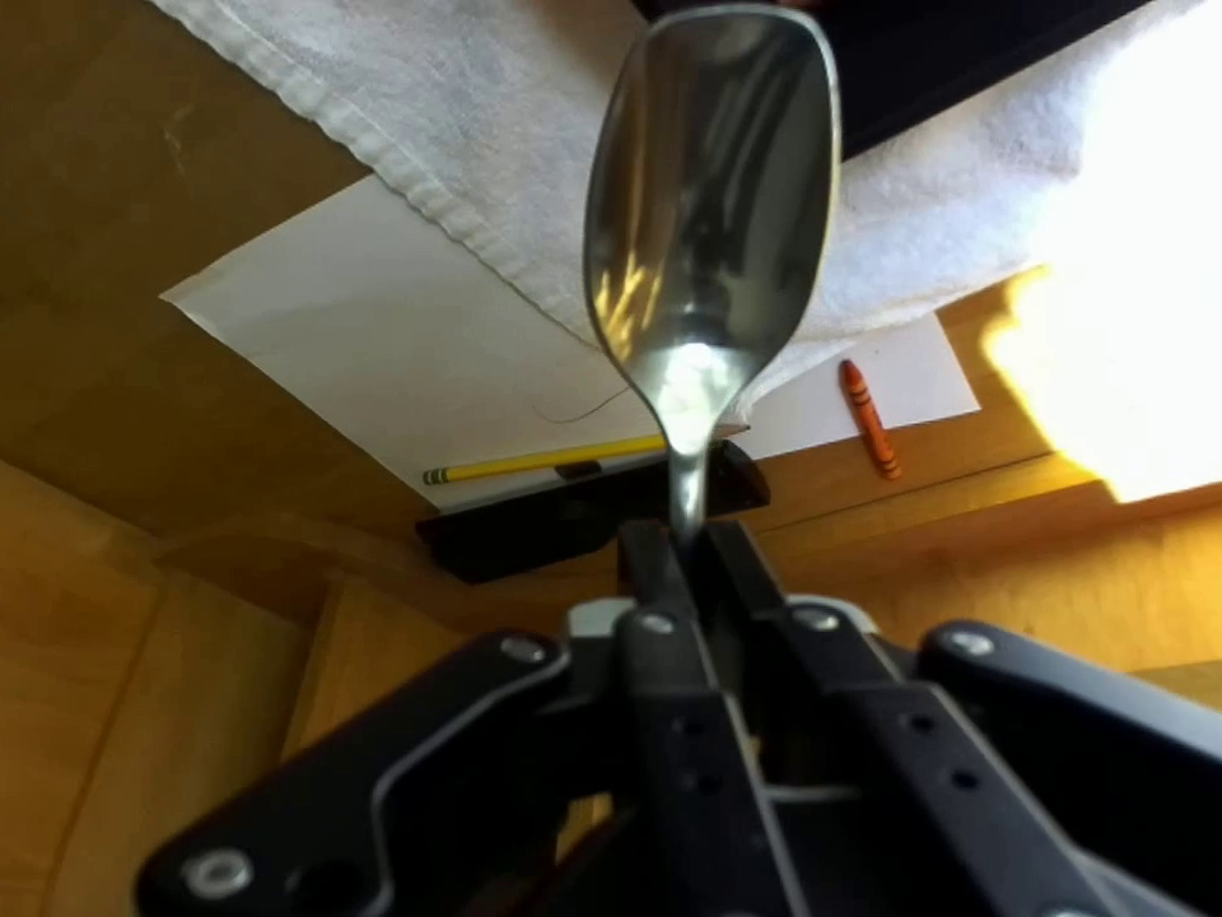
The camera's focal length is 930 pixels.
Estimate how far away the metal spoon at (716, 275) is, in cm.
16.2
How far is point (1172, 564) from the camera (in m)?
0.451
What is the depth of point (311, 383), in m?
0.450
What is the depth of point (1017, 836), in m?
0.078
